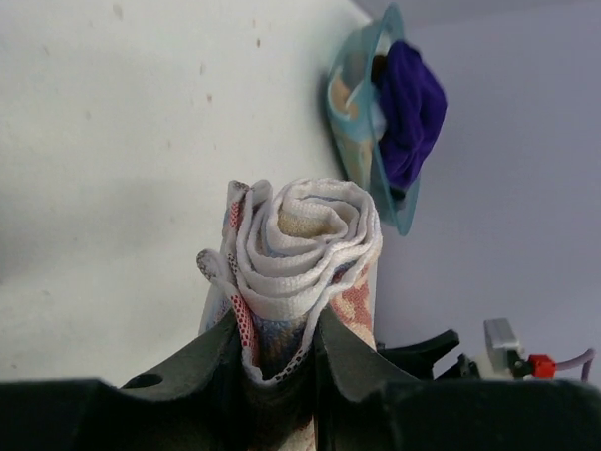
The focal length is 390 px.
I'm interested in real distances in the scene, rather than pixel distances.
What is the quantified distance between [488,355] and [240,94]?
1.215 feet

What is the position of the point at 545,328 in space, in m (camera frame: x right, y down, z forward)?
(0.496, 0.209, 0.769)

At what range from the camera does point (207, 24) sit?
362mm

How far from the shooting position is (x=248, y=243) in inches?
4.79

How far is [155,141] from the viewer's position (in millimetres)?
327

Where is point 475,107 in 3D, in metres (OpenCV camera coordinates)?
(0.357, -0.240, 0.782)

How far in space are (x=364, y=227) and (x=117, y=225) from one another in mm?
239

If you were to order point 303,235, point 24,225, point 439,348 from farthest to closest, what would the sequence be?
point 439,348, point 24,225, point 303,235

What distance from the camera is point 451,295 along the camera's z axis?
2.815 ft

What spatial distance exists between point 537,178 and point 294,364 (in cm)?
79.8

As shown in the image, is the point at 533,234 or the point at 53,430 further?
the point at 533,234

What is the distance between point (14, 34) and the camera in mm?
233

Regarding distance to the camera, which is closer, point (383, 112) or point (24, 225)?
point (24, 225)

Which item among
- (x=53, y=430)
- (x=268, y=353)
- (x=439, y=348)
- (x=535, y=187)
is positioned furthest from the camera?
(x=535, y=187)

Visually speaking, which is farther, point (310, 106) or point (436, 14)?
point (436, 14)

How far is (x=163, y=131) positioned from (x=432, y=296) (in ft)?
2.398

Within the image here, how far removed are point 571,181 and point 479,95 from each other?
0.240m

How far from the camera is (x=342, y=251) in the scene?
0.122 m

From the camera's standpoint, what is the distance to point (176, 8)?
330 millimetres

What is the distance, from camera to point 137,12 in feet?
0.982

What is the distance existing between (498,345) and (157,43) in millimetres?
405

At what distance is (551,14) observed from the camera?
69.8cm

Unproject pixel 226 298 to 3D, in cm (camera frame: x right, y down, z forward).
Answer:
(-2.2, 2.2, 11.8)
